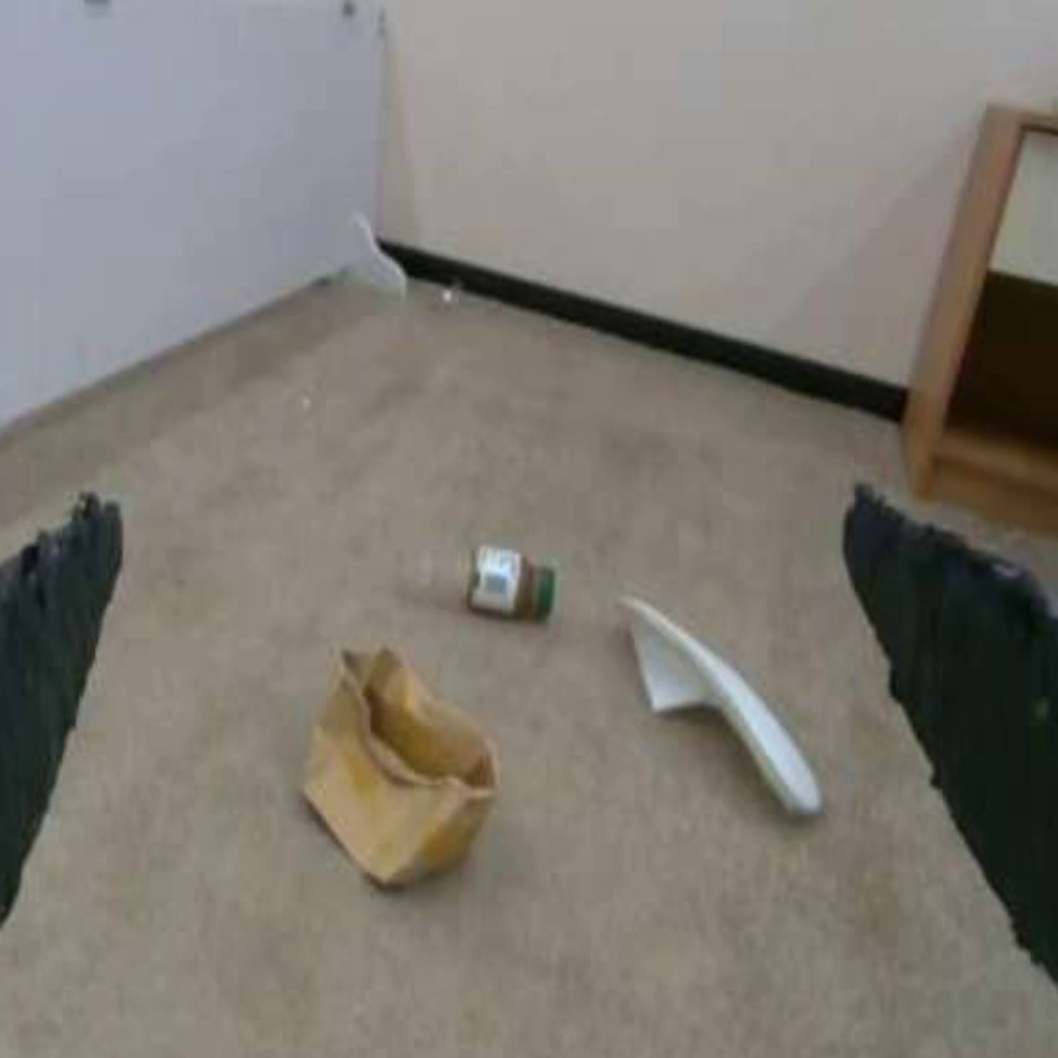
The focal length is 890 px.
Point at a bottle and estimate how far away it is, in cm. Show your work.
Position in the image: (508, 587)
Edge pixels: (470, 576), (553, 591)
Size in pixels = √((553 - 470)² + (591 - 576)²) = 84 px
Real size ≈ 9.1 cm
Distance = focal length · real size / size in pixels = 890 · 9.1 / 84 = 96.4 cm
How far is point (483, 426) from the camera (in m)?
1.400
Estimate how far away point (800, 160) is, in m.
1.626
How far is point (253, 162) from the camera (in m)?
1.533
